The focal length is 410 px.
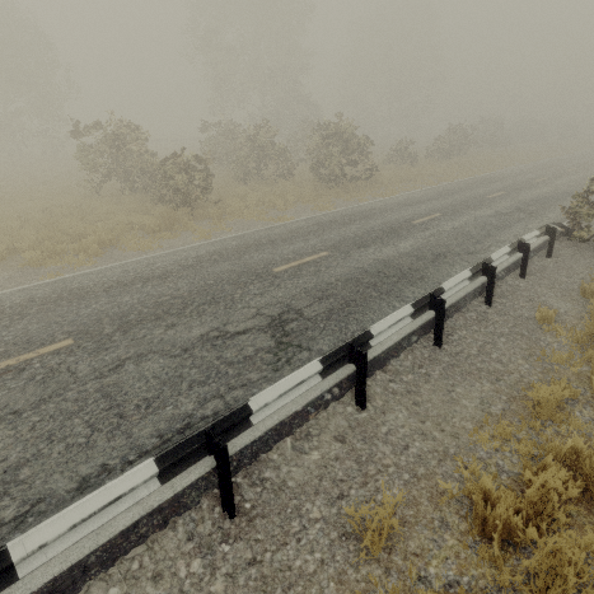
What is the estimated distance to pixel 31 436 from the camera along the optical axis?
510cm

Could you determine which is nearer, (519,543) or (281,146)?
(519,543)

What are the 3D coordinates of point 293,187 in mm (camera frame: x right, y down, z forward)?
(-121, -5027, 18263)

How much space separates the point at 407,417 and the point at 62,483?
3.80 m

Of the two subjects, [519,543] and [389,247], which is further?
[389,247]

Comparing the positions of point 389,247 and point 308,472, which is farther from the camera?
point 389,247

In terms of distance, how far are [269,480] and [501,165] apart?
3008 cm

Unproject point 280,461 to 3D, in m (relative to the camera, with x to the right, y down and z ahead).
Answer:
(-0.15, 1.79, 4.75)

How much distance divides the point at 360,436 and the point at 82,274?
7.98 metres

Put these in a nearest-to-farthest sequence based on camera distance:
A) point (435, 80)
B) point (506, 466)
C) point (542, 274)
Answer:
point (506, 466) → point (542, 274) → point (435, 80)

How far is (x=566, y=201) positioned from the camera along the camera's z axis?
15.5 metres

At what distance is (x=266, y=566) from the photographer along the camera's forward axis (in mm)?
3784

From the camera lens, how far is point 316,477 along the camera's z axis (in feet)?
15.0

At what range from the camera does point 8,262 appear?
11.6m

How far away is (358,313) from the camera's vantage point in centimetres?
744

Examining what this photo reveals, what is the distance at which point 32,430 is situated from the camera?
518cm

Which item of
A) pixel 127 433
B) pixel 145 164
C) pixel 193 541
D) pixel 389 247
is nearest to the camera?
pixel 193 541

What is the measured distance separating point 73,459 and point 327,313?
4213mm

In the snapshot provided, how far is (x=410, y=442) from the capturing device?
4.89 meters
